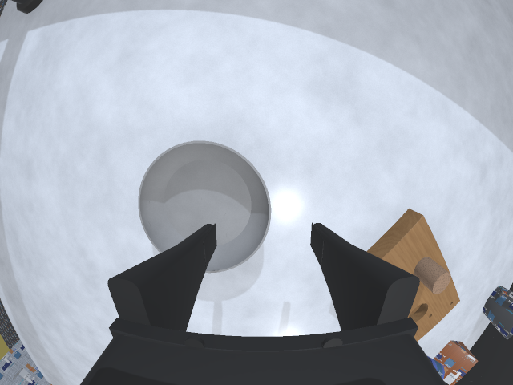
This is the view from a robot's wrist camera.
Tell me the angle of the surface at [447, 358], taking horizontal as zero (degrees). 45
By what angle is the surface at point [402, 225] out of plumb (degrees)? 0
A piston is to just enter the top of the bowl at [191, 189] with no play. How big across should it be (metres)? 0.106
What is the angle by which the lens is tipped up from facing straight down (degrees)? 12
